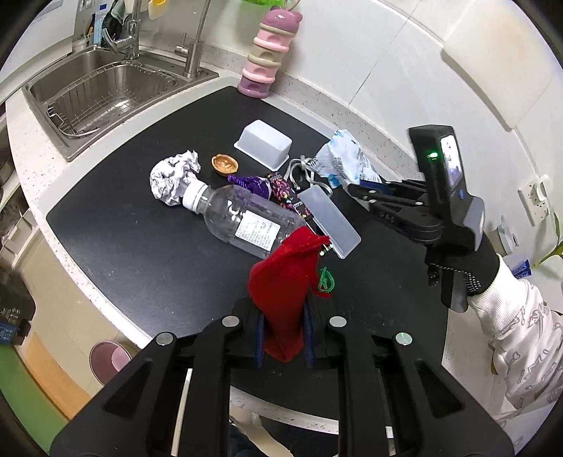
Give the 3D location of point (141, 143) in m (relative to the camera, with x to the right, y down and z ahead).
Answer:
(-0.209, -0.126, 0.256)

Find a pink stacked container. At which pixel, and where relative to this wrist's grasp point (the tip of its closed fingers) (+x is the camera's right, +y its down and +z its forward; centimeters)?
(267, 60), offset (-2.6, -36.8, 20.5)

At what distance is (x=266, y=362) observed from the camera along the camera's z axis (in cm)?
18.8

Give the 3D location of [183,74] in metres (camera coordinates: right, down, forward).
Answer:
(-0.236, -0.370, 0.386)

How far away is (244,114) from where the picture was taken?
1.202ft

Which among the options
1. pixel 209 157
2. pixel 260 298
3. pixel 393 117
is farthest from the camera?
pixel 393 117

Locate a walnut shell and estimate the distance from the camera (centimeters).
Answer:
[225, 164], 28.0 centimeters

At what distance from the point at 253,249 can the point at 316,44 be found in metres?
0.445

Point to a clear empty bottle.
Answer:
(243, 218)

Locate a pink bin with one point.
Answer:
(109, 359)

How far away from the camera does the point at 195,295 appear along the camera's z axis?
0.197 metres

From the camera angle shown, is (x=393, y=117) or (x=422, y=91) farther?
(x=393, y=117)

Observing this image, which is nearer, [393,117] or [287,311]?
[287,311]

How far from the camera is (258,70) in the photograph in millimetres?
355

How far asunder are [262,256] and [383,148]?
399mm

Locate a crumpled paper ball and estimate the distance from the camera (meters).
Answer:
(172, 176), 0.208 meters

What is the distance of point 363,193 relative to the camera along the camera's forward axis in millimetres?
241

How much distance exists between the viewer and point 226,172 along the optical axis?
266mm

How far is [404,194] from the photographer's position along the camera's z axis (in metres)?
0.246

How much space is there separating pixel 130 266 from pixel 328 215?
25.4 centimetres

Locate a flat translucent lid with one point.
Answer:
(331, 221)

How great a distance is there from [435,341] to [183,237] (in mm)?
435

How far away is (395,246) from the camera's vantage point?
34.0 cm
